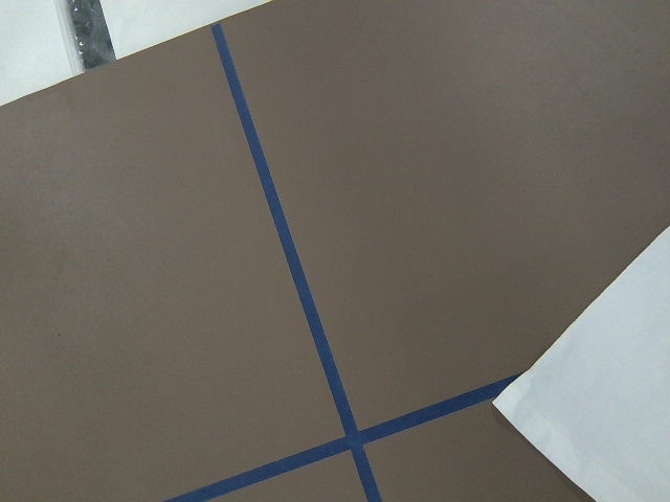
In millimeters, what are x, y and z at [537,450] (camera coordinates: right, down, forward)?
(146, 142, 352)

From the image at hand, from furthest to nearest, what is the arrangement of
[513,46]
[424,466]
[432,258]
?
[513,46] → [432,258] → [424,466]

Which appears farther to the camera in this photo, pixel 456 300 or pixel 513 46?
pixel 513 46

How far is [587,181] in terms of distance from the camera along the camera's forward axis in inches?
15.48

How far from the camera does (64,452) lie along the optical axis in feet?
1.268

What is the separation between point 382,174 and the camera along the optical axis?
413 millimetres

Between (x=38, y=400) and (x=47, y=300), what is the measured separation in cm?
8.2

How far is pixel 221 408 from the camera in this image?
38.2 centimetres

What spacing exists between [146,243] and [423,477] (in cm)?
29.3

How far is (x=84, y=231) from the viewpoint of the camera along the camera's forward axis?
0.429m

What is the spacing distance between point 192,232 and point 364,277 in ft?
0.503

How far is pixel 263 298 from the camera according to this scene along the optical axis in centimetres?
39.9

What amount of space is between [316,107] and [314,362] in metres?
0.222

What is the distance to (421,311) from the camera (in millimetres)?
383

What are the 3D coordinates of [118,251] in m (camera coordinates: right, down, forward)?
(-0.187, -0.002, 0.421)

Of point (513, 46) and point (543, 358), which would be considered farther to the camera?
point (513, 46)

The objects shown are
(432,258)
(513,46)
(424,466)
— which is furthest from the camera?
(513,46)

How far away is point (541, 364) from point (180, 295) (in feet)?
0.953

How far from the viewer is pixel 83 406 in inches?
15.49

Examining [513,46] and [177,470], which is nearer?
[177,470]

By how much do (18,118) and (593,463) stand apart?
574 mm

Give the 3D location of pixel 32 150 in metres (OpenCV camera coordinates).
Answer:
(-0.283, -0.097, 0.454)

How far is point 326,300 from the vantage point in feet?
1.289
